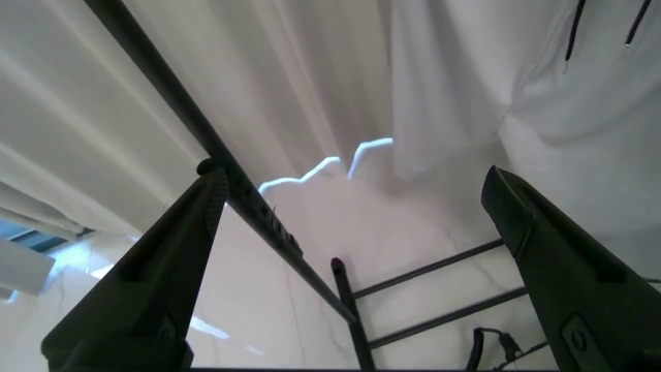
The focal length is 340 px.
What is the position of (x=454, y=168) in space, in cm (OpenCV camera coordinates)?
(43.0, -6.4, 114.1)

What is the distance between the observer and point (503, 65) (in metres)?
0.398

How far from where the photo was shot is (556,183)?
1.583ft

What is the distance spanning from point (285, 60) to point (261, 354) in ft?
2.805

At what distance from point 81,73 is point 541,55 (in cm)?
98.4

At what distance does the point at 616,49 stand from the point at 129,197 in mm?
1311

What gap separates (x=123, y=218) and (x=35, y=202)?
0.912ft

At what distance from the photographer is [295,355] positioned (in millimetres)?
945

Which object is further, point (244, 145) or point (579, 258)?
point (244, 145)

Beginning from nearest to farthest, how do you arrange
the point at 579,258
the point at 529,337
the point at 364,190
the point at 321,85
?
the point at 579,258 → the point at 529,337 → the point at 321,85 → the point at 364,190

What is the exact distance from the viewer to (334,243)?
44.20 inches

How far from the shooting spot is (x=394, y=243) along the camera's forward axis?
1066 millimetres

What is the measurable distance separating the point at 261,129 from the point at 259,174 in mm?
220

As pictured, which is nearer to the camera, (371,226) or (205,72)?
(205,72)

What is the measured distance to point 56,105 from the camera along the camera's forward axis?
0.870 metres

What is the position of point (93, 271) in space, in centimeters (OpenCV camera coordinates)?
(-92.5, 32.9, 130.2)

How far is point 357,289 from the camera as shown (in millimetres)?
1009

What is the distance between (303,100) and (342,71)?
157 mm

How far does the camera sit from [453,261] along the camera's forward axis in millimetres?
976

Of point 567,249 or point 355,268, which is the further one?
point 355,268

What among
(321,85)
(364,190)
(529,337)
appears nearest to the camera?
(529,337)

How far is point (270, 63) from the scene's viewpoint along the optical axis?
3.141 ft

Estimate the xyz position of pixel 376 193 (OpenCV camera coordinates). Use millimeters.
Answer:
(168, 22, 1188)
